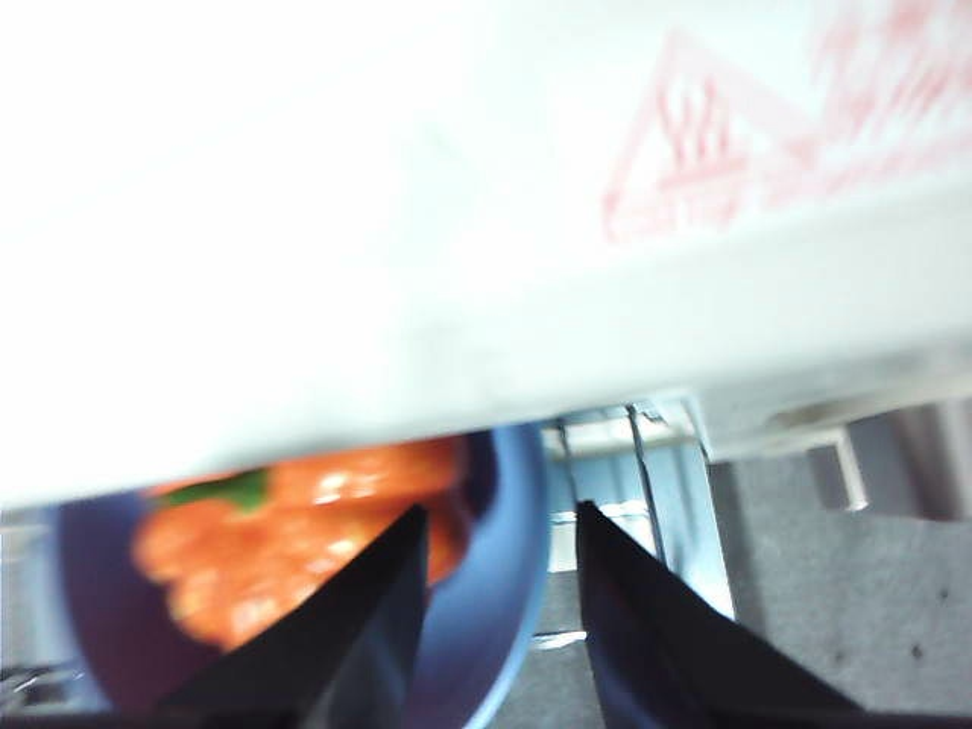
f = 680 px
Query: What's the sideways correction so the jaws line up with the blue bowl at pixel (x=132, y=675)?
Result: left: 92 millimeters
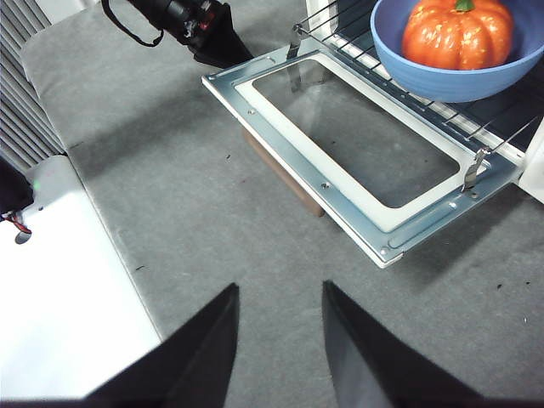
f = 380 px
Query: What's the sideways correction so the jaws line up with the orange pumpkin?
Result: right: 129 millimeters
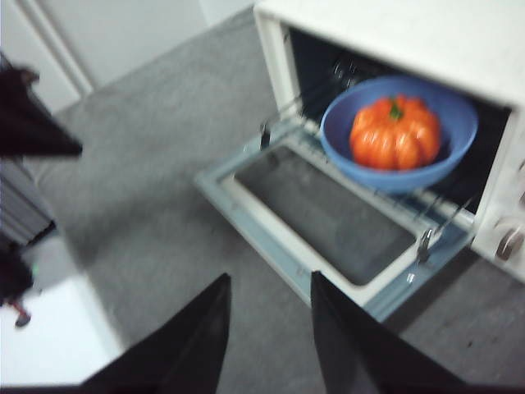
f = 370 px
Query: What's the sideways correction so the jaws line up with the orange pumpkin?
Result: right: 110 millimeters
